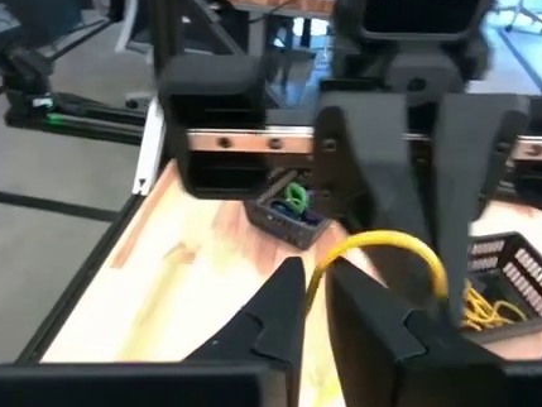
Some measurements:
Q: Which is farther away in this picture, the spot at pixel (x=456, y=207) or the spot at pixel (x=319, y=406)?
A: the spot at pixel (x=319, y=406)
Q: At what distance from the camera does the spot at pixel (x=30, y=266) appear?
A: 1.471 meters
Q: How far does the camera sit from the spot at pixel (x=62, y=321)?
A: 0.401 meters
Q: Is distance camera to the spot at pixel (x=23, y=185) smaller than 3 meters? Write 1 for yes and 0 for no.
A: 1
